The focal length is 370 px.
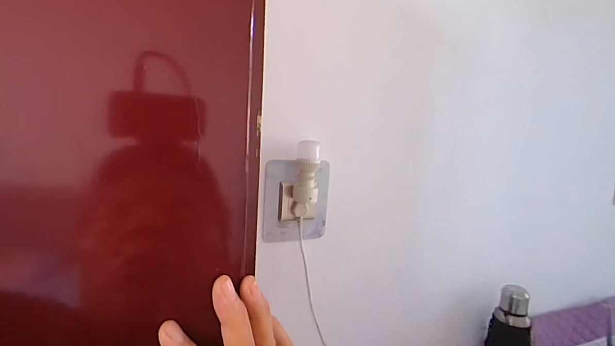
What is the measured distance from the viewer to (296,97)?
76.3 cm

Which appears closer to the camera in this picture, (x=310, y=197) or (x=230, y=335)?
(x=230, y=335)

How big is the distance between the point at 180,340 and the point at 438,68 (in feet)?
2.096

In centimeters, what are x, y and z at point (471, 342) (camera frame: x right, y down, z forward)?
(48.2, 49.7, 109.2)

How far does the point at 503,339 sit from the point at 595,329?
0.520 m

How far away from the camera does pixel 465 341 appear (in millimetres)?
1094

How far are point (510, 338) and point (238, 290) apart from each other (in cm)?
104.4

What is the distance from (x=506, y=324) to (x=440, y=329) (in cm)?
19.1

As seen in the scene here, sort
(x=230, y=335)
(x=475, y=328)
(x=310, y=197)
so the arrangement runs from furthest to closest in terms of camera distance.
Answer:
(x=475, y=328), (x=310, y=197), (x=230, y=335)

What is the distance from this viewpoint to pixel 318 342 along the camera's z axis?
0.816 metres

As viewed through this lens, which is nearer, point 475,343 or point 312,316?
point 312,316

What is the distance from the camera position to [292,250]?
2.591ft

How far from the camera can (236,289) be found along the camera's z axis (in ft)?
0.769

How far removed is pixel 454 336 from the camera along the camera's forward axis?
43.42 inches

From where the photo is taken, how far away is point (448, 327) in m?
1.105

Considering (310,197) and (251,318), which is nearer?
(251,318)

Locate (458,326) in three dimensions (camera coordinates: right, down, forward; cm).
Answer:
(44.1, 44.7, 108.8)

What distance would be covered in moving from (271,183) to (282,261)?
0.168 m

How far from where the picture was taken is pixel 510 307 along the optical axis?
3.366ft

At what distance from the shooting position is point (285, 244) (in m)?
0.786

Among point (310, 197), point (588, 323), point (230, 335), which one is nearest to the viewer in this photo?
point (230, 335)

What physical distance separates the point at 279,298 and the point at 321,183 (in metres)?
0.258

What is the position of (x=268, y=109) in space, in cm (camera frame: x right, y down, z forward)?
(-8.1, -13.0, 76.3)
